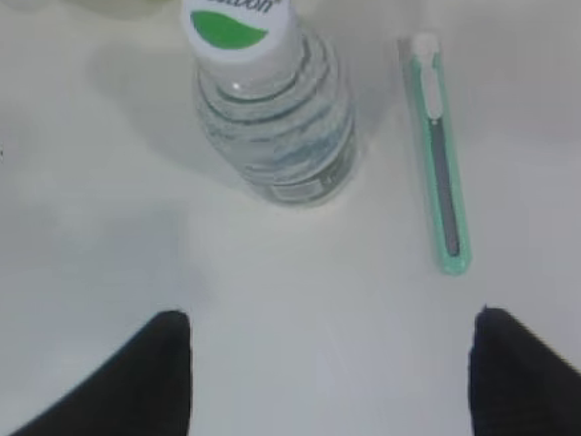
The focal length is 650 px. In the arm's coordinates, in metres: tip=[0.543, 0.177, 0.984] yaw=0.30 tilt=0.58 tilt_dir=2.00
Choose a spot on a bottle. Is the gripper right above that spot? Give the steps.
Bottle: at (270, 101)
Spot straight below the gripper: (357, 334)
Offset right in the image: about -0.024 m
Offset up in the image: about 0.074 m
Image right, in the arm's axes = (cos(yaw), sin(yaw)) = (cos(0.30), sin(0.30)) = (0.955, 0.296)
Image up, in the arm's axes = (-sin(yaw), cos(yaw)) = (-0.296, 0.955)
Move = offset right * image right + offset up * image up = -0.024 * (0.955, 0.296) + 0.074 * (-0.296, 0.955) = (-0.045, 0.064) m
Goal = tip + move = (0.543, 0.177) + (-0.045, 0.064) = (0.498, 0.241) m
Length of the move = sqrt((-0.045)^2 + 0.064^2) = 0.078 m
Lined up (within 0.02 m)? 0.078 >= 0.02, so no
